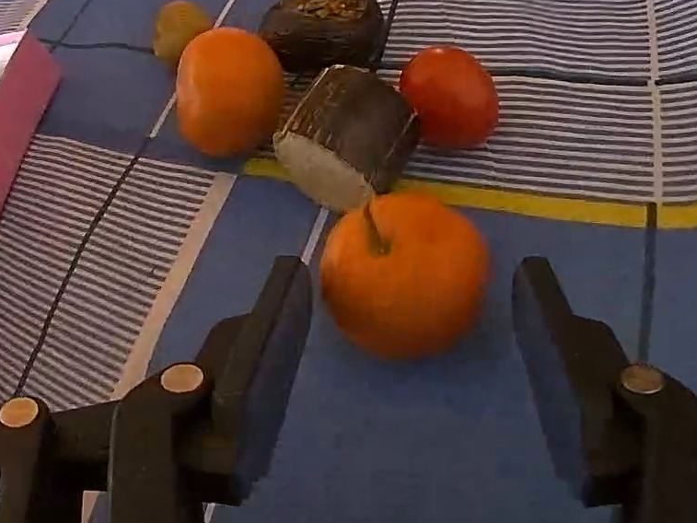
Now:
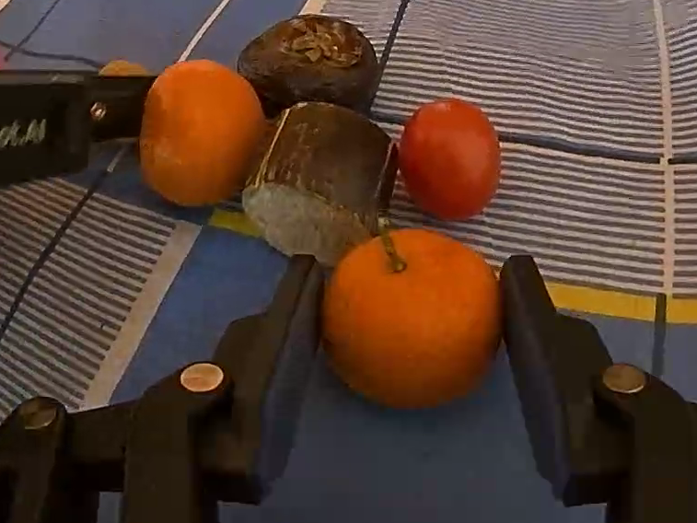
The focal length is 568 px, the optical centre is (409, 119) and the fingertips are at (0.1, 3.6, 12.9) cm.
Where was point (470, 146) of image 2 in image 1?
[467, 85]
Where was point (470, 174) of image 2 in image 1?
[470, 110]
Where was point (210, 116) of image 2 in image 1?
[235, 76]
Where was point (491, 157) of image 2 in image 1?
[488, 94]
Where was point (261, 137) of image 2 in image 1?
[283, 90]
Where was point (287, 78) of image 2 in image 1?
[301, 35]
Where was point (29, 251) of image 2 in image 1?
[84, 215]
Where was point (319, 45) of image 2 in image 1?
[328, 4]
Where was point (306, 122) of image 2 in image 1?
[333, 84]
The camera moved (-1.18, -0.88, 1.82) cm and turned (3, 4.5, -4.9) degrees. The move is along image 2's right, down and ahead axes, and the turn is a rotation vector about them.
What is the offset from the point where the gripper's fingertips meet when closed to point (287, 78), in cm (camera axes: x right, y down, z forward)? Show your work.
Match in image 1: (301, 35)
Lens distortion: small
Without the rotation = (301, 35) rotated by (-3, -4.5, 4.9) degrees = (261, 53)
Parallax in x = 261 - 287 = -26 px
Pixels from centre = 261 - 409 = -148 px
Depth = (focal length * move right - pixels from centre * move ahead) / parallax = (568 * (-1.18) - (-148) * 1.82) / (-26) = (-670.24 - (-269.36)) / (-26) = -400.88 / (-26) = 15.4 cm
Right of the camera = (x - centre x) * depth / focal length = (287 - 409) * 15.4 / 568 = -3.3 cm
Down from the camera = (y - centre y) * depth / focal length = (78 - 119) * 15.4 / 568 = -1.1 cm
From the fingertips = (right, down, depth) - fingertips = (-3.3, -1.1, 15.4) - (0.1, 3.6, 12.9) = (-3.4, -4.7, 2.5) cm
Would closing now pinch that exact spot? no
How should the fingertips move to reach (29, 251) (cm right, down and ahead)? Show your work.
Match in image 1: (84, 215)
Lens distortion: too large to triangulate
Depth ≈ 14.2 cm
Right of the camera ≈ -11.6 cm
Down from the camera ≈ 4.1 cm
From the fingertips = (right, down, depth) - fingertips = (-11.6, 4.1, 14.2) - (0.1, 3.6, 12.9) = (-11.7, 0.5, 1.3) cm
Would closing now pinch that exact spot? no
